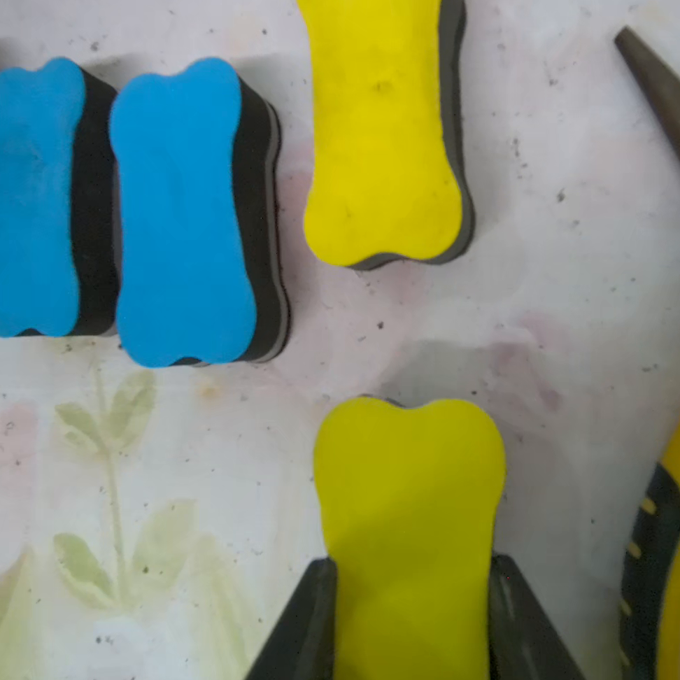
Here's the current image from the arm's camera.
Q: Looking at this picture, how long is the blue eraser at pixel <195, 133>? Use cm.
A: 6.9cm
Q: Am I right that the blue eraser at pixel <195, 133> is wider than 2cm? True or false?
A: true
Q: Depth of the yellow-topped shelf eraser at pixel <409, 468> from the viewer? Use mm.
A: 94mm
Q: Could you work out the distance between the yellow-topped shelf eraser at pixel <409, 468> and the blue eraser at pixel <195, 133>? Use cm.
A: 9.1cm
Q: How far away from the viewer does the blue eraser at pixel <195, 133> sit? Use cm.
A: 11.6cm
